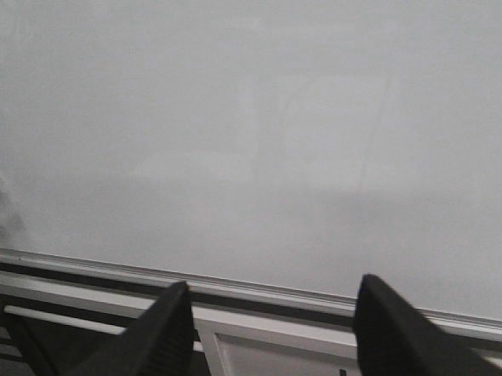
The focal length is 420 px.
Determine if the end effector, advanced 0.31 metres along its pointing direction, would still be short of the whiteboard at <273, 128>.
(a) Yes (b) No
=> b
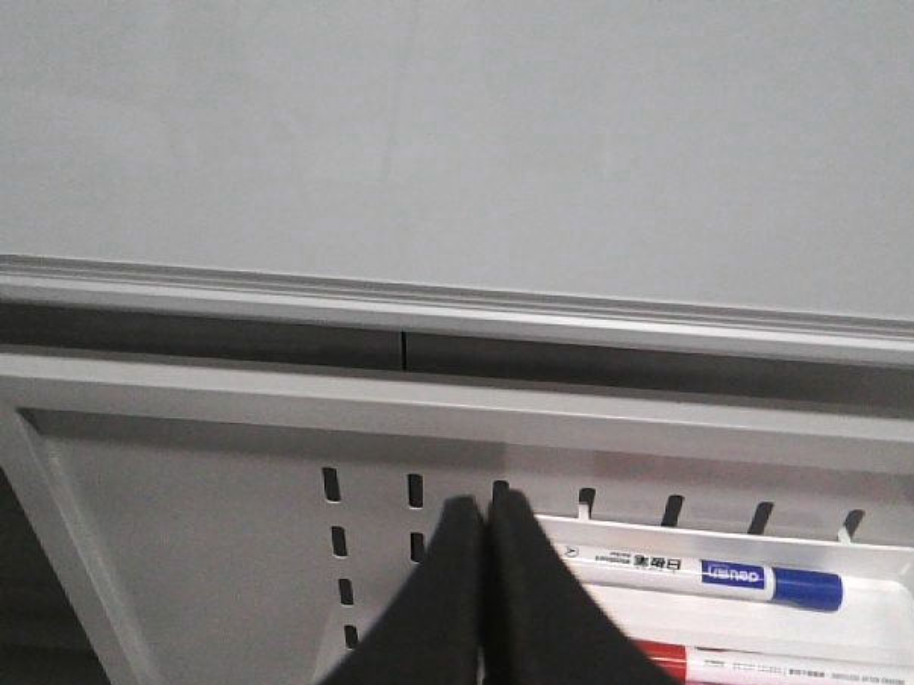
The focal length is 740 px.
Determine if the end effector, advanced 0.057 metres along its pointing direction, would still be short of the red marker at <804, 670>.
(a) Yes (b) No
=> a
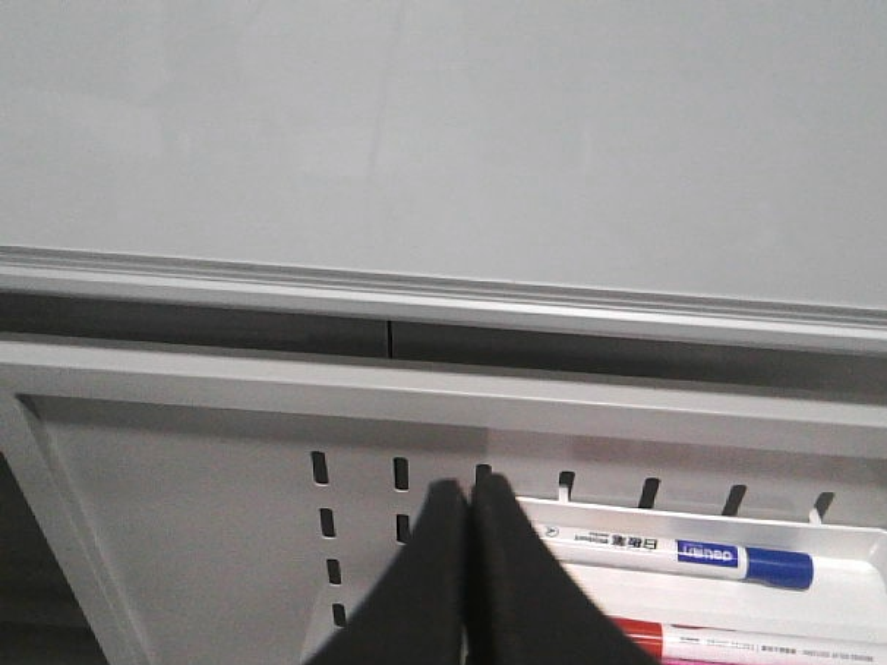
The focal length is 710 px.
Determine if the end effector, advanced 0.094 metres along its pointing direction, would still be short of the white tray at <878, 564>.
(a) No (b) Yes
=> b
